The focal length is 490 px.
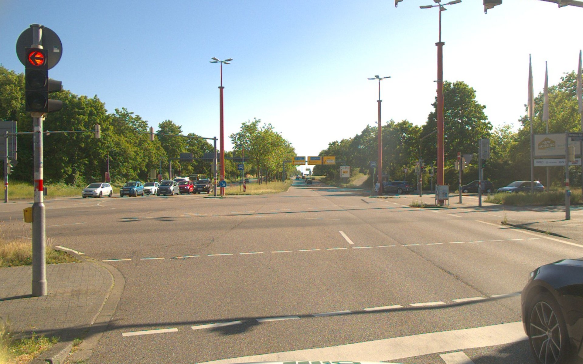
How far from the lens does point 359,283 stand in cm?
760

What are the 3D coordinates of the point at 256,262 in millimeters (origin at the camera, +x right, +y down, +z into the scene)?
(-780, 1552, 9590)

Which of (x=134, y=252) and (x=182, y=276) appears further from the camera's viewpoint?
(x=134, y=252)

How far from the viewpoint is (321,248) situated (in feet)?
37.7

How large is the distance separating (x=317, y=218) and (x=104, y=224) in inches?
316

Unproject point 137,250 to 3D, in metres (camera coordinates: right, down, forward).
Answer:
(-3.59, 1.54, 11.09)

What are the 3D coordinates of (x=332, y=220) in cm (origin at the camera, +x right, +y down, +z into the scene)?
(141, 155, 1937)

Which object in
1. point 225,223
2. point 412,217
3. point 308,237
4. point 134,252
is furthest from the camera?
point 412,217

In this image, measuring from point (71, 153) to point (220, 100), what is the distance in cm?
2781

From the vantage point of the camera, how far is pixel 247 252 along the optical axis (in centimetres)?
1075

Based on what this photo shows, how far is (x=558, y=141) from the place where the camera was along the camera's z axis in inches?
1359

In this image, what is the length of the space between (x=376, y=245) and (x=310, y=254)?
7.13 feet

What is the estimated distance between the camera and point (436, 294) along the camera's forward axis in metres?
6.88

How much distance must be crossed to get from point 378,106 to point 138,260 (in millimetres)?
47932

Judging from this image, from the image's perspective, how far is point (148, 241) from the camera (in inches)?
493

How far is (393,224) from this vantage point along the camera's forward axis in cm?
1758

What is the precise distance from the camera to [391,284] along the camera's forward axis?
7465mm

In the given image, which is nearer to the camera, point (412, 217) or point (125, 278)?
point (125, 278)

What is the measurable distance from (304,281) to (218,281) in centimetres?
136

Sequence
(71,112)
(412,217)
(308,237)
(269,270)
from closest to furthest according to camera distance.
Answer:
1. (269,270)
2. (308,237)
3. (412,217)
4. (71,112)

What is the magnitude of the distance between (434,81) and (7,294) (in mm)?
29418

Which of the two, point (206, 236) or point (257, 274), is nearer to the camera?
point (257, 274)

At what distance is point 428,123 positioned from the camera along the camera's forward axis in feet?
230
